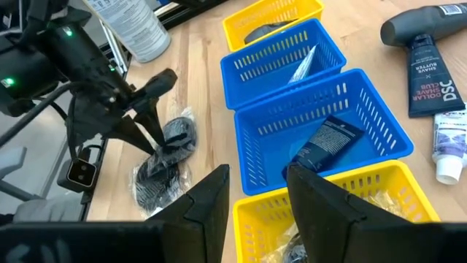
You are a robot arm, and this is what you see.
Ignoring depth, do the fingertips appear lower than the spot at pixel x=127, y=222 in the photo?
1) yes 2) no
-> 2) no
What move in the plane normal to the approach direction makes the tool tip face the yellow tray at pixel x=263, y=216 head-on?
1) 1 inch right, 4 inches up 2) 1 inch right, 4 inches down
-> 2) 1 inch right, 4 inches down
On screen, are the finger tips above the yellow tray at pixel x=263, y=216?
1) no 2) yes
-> 2) yes
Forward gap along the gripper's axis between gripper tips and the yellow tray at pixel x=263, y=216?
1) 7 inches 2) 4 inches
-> 2) 4 inches
